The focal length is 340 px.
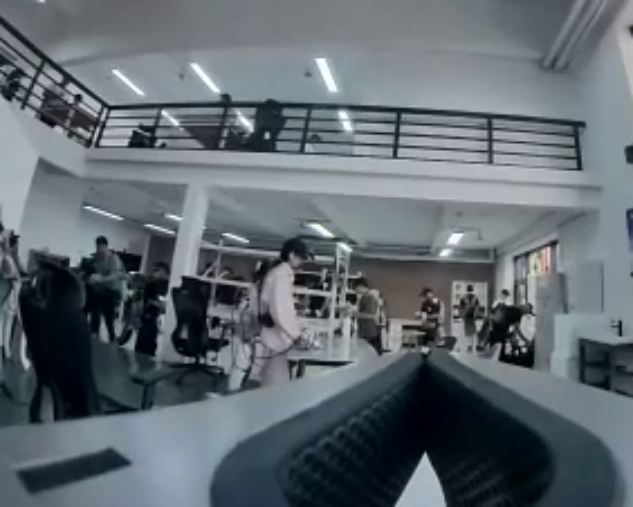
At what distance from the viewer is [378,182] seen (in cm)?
406.0

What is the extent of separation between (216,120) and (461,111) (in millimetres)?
3786

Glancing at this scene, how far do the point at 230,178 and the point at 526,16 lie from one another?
16.667ft

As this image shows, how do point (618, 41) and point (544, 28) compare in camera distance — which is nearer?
point (618, 41)

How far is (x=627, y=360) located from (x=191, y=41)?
26.249 feet

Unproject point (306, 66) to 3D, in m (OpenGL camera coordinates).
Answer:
(-0.372, 3.715, -6.349)

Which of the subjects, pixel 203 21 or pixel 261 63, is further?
pixel 261 63

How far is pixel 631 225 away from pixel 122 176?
22.635ft

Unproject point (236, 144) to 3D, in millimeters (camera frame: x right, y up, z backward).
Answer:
(-1239, 1579, -5081)

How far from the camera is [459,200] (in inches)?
149.10

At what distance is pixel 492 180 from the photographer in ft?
11.899

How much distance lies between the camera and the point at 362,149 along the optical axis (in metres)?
4.543

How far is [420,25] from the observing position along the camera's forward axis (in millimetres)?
4302

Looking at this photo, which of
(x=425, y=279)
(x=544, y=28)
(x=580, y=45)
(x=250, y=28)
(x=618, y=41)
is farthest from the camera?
(x=425, y=279)

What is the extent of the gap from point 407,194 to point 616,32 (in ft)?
11.013

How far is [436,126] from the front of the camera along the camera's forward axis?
162.40 inches

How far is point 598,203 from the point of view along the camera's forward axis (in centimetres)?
320.4

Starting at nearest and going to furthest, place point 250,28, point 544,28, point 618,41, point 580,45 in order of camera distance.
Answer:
1. point 618,41
2. point 580,45
3. point 544,28
4. point 250,28

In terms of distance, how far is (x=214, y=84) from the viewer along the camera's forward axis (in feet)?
24.845

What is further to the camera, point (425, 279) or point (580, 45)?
point (425, 279)

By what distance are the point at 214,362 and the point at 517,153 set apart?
465.1 centimetres

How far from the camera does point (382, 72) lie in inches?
178.76

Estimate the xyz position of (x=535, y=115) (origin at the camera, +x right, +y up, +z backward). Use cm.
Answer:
(296.6, 189.5, -376.1)
